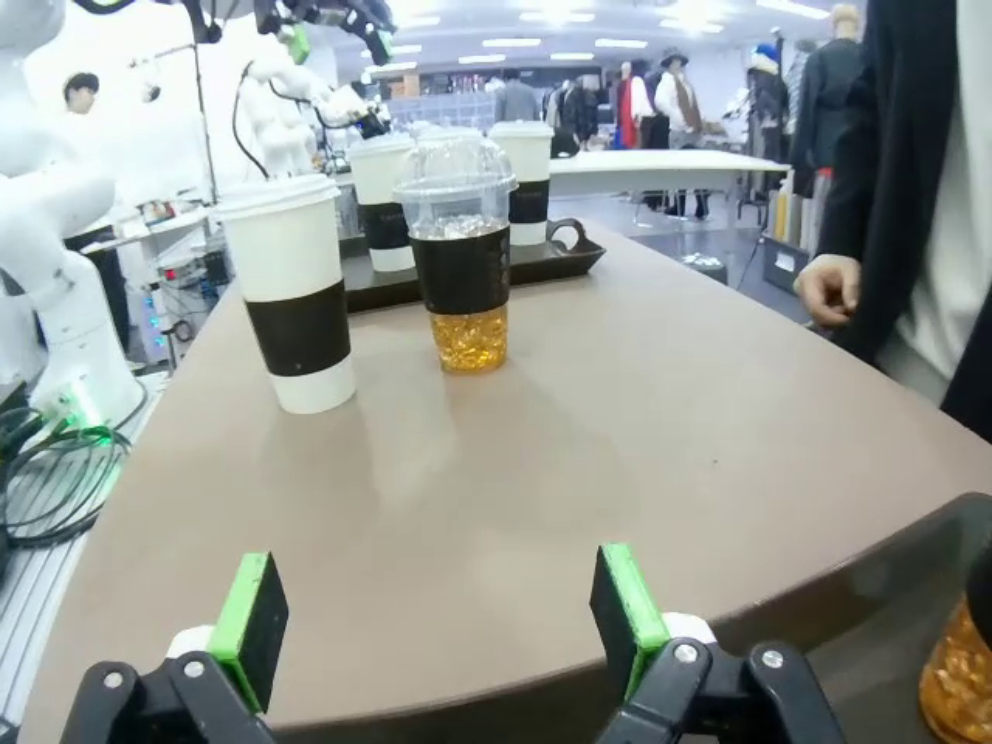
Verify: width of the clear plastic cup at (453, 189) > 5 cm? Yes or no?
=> Yes
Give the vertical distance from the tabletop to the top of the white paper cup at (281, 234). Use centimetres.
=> Approx. 16.3 cm
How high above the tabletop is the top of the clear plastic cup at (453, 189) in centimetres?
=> Approx. 17.3 cm
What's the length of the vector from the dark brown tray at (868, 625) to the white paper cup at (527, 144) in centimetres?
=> Approx. 66.5 cm
